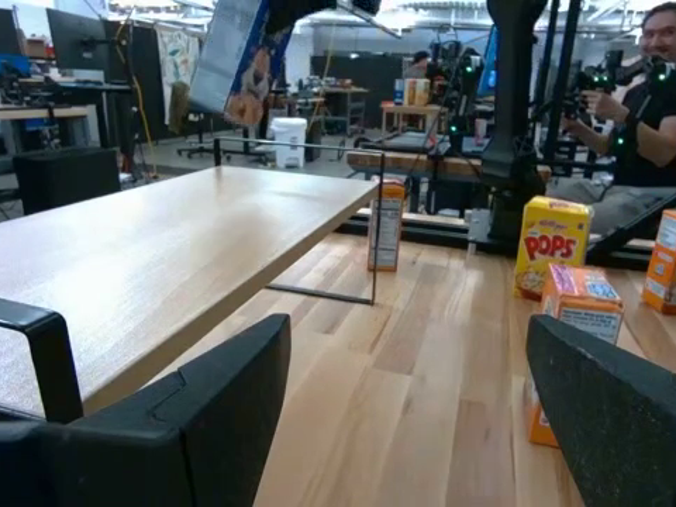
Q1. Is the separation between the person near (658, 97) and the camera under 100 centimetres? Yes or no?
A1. no

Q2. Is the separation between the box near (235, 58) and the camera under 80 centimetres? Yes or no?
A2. yes

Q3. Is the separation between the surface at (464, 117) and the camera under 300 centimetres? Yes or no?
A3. yes

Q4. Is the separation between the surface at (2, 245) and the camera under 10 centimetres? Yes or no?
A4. no

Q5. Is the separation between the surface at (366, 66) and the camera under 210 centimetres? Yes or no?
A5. no

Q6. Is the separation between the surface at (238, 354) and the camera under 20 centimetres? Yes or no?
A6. yes

